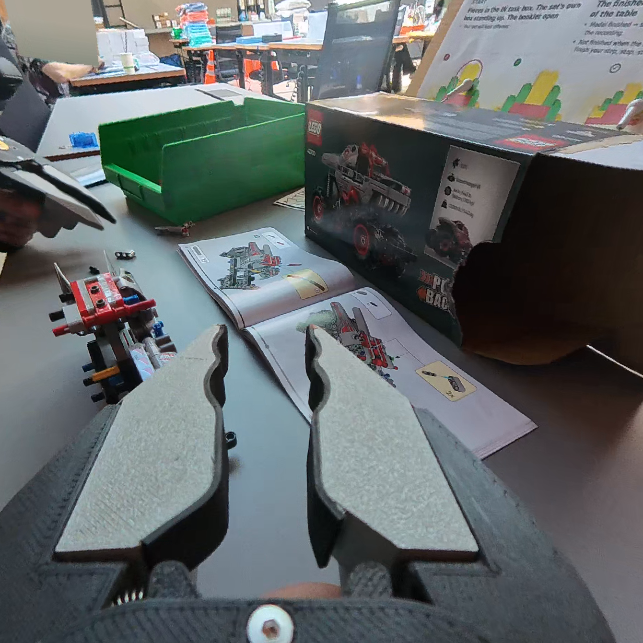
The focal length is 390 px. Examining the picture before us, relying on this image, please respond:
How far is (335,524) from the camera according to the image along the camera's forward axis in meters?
0.067

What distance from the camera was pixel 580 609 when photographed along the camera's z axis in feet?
0.189

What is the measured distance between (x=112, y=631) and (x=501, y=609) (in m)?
0.054

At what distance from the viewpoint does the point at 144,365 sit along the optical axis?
197 mm

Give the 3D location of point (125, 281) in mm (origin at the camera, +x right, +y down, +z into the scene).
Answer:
(-125, -25, 231)

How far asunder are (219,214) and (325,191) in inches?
7.78

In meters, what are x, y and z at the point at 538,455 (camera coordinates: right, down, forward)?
(0.128, 0.083, 0.248)

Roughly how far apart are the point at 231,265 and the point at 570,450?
0.338 meters

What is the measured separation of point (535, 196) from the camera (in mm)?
316

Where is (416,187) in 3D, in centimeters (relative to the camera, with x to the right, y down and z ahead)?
(6.8, -10.1, 32.5)

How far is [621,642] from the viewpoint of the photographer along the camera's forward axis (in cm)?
17.0

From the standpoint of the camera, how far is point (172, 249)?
47.0cm

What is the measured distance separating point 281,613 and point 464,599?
2.8 centimetres

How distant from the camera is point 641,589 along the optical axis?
188 mm

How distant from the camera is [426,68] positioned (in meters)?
0.496

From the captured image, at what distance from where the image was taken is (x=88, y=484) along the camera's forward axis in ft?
0.212

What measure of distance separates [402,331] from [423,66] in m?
0.339
